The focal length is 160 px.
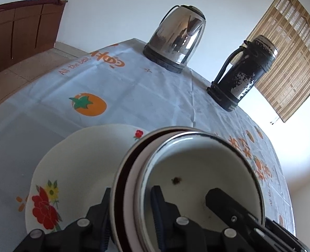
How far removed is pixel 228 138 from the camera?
401 millimetres

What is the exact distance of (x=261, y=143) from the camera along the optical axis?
1.991 ft

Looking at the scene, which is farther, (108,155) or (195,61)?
(195,61)

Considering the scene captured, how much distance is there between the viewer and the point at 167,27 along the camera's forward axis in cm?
45.2

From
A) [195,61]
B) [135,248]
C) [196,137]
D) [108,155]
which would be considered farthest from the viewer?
[195,61]

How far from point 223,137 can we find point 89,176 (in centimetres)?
35.3

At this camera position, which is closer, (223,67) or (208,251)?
(208,251)

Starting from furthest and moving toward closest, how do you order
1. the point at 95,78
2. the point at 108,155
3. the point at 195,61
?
the point at 195,61 → the point at 95,78 → the point at 108,155

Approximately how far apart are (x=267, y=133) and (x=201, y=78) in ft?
6.17

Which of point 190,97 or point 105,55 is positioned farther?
point 190,97

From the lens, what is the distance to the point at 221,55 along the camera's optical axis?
5.146 ft

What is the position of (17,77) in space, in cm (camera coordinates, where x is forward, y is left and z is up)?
(115.7, 140.2, 59.4)

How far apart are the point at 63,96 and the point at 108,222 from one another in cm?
20.2

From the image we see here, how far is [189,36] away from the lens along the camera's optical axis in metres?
0.46

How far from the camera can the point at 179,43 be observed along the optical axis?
1.559 feet

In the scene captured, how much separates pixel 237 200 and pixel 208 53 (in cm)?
180.8

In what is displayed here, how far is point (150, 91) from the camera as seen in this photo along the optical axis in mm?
343

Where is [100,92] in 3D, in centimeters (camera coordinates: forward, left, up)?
(25.7, 9.0, 6.0)

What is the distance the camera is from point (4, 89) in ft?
3.24

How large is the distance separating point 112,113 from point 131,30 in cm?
179.9

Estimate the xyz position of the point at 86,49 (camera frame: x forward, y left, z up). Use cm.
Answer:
(184.7, 87.2, 107.8)

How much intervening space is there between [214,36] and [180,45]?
53.40 inches

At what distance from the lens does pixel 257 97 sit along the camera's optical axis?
169.8cm
